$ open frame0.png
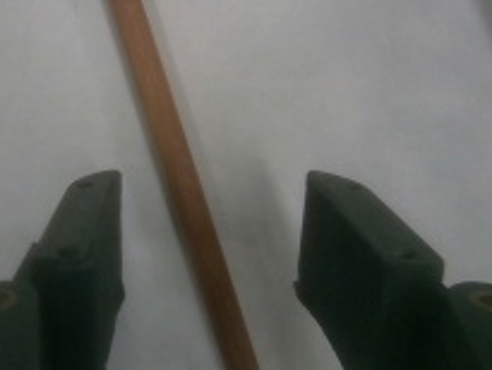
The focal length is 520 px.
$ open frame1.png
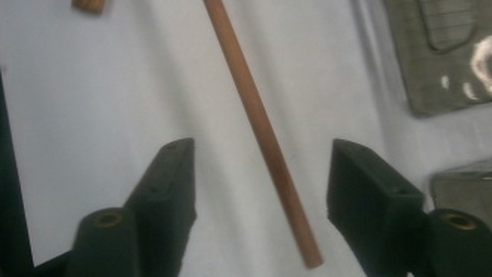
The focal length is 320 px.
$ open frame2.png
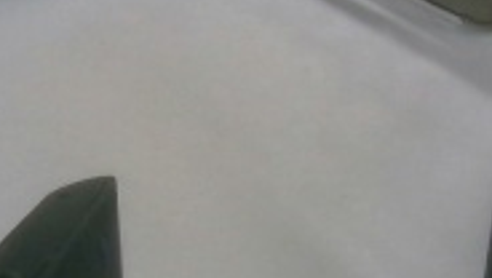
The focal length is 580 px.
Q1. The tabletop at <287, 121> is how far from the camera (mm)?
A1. 210 mm

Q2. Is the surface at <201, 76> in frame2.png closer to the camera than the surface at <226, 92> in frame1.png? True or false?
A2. false

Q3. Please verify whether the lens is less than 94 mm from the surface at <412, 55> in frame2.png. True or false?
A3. false

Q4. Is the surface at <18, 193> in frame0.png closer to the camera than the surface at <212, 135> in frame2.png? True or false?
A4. true

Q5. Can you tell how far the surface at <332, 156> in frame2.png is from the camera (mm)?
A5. 197 mm

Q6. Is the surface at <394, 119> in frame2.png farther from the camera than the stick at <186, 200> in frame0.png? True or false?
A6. true

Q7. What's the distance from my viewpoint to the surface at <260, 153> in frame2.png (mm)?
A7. 203 mm

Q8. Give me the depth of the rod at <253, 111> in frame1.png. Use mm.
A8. 200 mm

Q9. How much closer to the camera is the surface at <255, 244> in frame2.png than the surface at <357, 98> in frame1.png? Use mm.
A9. 34 mm

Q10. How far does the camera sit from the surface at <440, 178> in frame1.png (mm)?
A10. 210 mm

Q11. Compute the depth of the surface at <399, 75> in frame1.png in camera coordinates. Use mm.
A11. 224 mm

